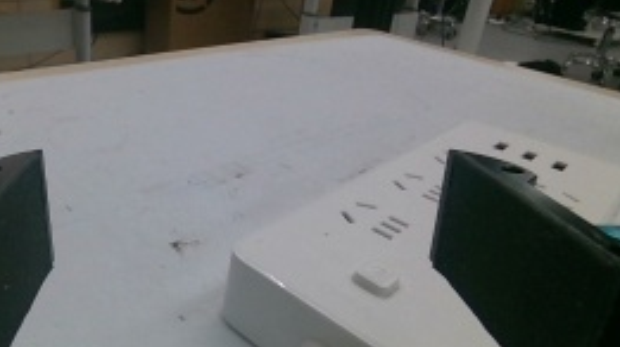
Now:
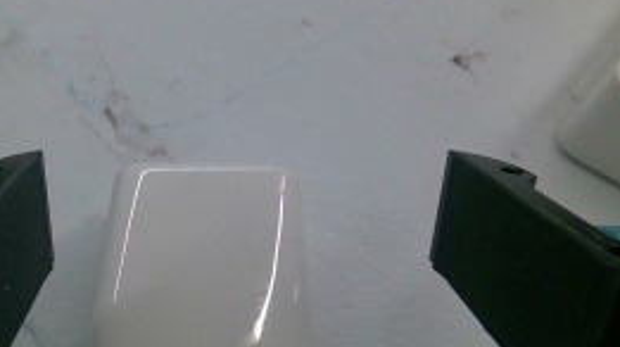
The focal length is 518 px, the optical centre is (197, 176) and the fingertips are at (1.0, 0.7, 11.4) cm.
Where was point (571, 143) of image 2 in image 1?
[224, 309]
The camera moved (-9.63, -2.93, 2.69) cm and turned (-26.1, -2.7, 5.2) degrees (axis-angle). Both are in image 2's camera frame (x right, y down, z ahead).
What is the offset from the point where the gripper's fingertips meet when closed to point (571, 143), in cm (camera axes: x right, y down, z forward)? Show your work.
Same point in image 1: (224, 309)
Lens distortion: small
With the camera's turn undone = (224, 309) rotated by (26.1, 2.7, -5.2) degrees = (250, 65)
Shift in x = 250 - 571 = -321 px
Pixels from centre = 250 - 197 = 53 px
Depth = (focal length * move right - pixels from centre * move ahead) / shift = (518 * (-9.63) - 53 * 2.69) / (-321) = (-4988.34 - 142.57) / (-321) = -5130.91 / (-321) = 16.0 cm
Right of the camera = (x - centre x) * depth / focal length = (571 - 197) * 16.0 / 518 = 11.6 cm
Down from the camera = (y - centre y) * depth / focal length = (143 - 176) * 16.0 / 518 = -1.0 cm
Offset = (right, down, depth) - fingertips = (11.6, -1.0, 16.0) - (1.0, 0.7, 11.4) = (10.6, -1.7, 4.6) cm
Between the fingers? no
